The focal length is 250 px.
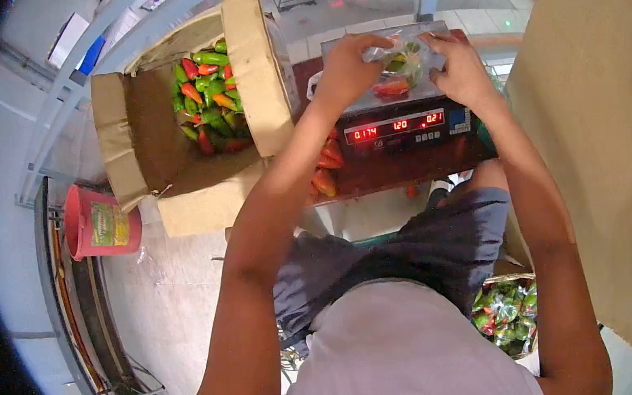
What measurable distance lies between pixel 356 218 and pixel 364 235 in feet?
0.263

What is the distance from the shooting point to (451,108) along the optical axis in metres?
0.489

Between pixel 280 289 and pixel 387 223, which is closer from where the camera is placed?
pixel 280 289

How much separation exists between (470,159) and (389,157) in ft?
0.756

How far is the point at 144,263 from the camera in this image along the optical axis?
1461mm

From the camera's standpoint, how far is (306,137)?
28.4 cm

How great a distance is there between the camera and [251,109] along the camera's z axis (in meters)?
0.365

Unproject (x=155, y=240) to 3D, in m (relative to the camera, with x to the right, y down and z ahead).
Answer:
(-1.088, 0.313, 1.414)

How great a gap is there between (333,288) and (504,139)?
0.412 metres

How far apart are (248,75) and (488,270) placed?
0.579 m

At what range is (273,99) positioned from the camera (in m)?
0.338

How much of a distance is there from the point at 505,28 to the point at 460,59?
4.077ft

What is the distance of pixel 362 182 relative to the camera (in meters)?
0.631

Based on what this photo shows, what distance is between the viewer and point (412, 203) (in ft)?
3.092

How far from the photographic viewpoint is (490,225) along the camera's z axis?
0.406m

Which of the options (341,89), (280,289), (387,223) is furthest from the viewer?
(387,223)

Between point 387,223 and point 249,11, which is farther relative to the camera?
point 387,223

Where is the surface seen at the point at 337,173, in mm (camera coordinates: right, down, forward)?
(54, -60, 625)

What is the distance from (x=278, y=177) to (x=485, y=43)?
4.184 ft

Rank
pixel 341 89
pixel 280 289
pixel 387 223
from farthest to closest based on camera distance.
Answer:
1. pixel 387 223
2. pixel 280 289
3. pixel 341 89

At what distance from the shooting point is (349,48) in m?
0.274

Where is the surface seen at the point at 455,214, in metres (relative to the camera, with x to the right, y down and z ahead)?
(0.302, 0.043, 0.482)
